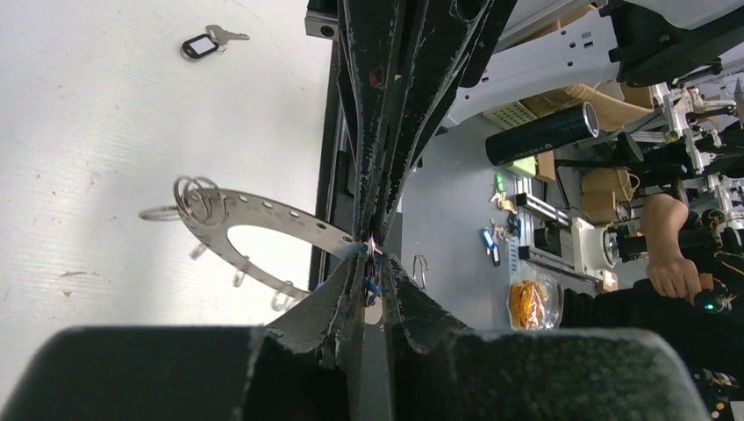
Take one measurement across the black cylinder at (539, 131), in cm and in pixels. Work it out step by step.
True size ≈ 6.4 cm
Edge pixels: (536, 120), (546, 150)
Size in the image = √((546 - 536)² + (150 - 120)²) = 32 px
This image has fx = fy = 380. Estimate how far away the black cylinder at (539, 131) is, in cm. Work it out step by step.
Distance from the camera = focal length · true size / size in the image = 380 · 6.4 / 32 = 76.0 cm
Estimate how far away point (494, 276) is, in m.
0.763
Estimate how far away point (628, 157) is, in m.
2.938
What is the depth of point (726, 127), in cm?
311.7
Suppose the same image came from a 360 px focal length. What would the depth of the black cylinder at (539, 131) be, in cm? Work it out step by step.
Distance from the camera = focal length · true size / size in the image = 360 · 6.4 / 32 = 72.0 cm
